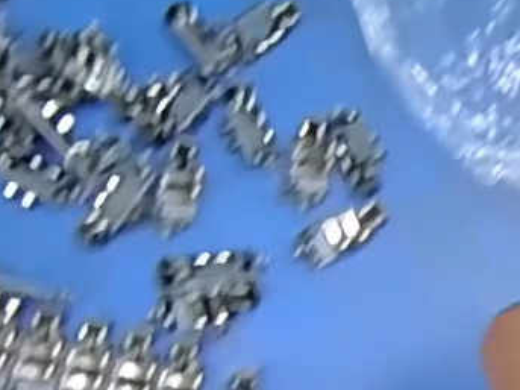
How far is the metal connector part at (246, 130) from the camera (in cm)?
23.3
